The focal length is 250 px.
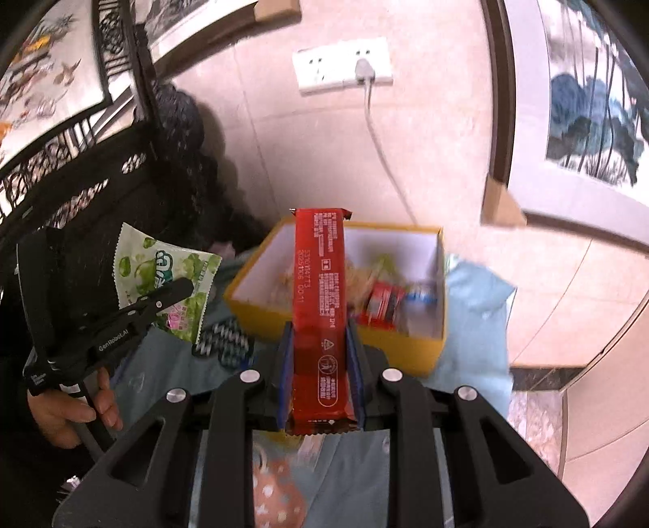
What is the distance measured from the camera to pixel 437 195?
43.5 cm

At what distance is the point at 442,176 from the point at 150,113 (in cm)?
64.4

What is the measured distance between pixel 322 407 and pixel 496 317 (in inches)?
16.77

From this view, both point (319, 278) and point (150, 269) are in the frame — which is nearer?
point (319, 278)

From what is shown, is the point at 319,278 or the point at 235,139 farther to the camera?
the point at 235,139

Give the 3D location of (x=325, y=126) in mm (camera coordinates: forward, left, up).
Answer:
(421, -8, 264)

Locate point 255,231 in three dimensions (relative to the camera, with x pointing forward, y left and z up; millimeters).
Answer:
(570, 156, 80)

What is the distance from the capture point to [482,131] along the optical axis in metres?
0.316

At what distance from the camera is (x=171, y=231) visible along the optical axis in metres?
0.540

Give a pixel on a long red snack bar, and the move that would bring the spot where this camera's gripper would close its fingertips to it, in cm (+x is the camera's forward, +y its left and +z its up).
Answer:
[321,284], offset (-1.1, 0.1, 2.8)

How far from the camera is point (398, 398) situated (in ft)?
0.211

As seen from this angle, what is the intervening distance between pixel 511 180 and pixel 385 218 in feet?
0.912

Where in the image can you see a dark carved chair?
(81,163)

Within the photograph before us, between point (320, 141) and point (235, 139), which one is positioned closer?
point (320, 141)

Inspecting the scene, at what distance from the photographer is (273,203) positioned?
1.963ft

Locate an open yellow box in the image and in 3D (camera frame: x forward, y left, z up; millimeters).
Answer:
[260,313], at (350, 89, -69)

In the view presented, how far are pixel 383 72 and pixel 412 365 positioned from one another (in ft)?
1.497

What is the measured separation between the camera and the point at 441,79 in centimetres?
28.6

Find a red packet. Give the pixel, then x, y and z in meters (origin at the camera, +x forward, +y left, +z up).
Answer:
(383, 305), at (0.381, -0.098, -0.062)

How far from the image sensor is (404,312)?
0.414 meters

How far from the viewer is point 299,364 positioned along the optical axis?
0.350 feet
